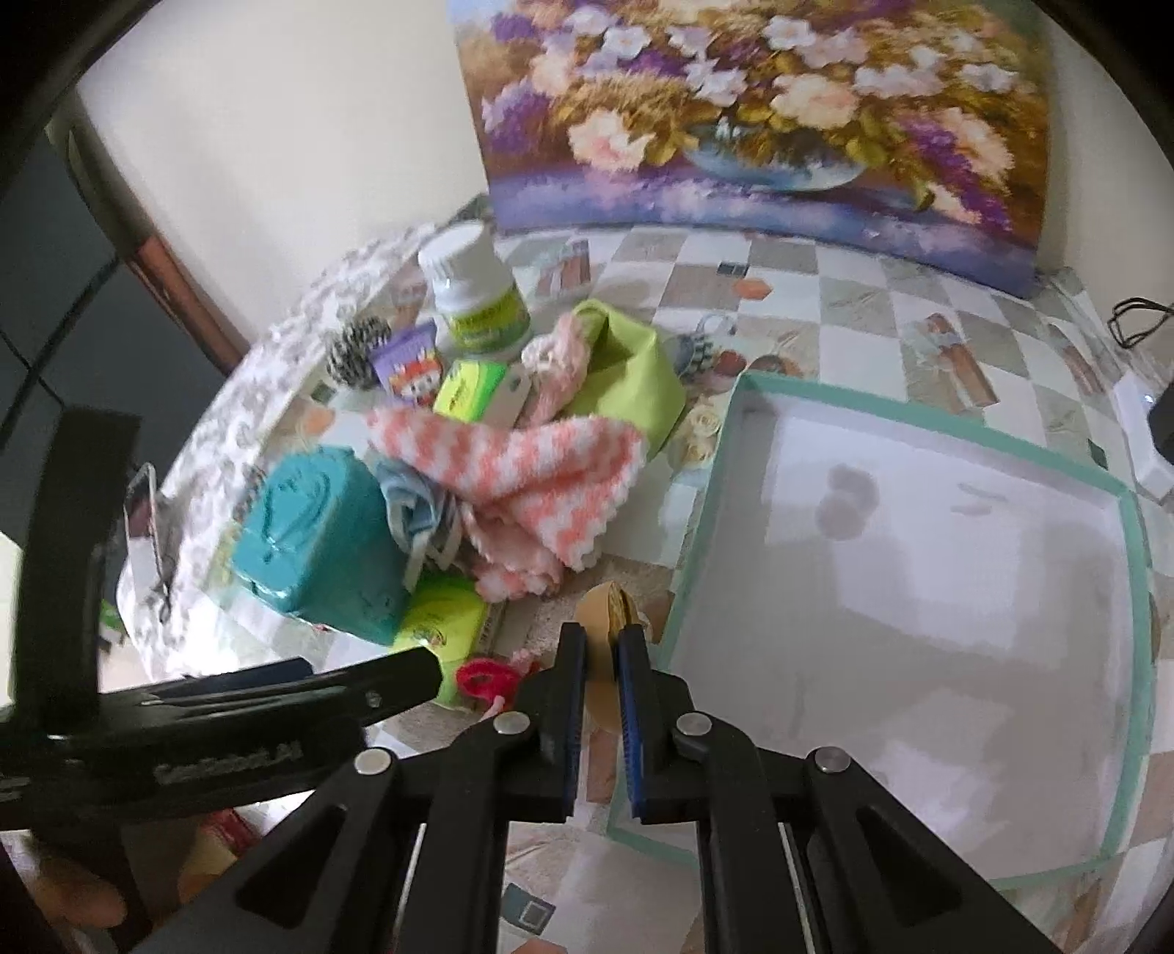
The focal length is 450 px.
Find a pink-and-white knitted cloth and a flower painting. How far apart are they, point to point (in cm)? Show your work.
Pink-and-white knitted cloth: at (540, 492), depth ≈ 21.8 cm
Flower painting: at (711, 137), depth ≈ 29.8 cm
Offset across the image ≈ 36.6 cm
Depth offset = 29.8 - 21.8 = 8.0 cm
Total distance = sqrt(offset across the image^2 + depth offset^2) = sqrt(36.6^2 + 8.0^2) = 37.5 cm
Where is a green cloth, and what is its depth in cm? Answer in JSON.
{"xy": [629, 382], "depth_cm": 25.9}
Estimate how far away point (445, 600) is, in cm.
21.5
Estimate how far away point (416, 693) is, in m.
0.131
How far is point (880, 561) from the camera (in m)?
0.193
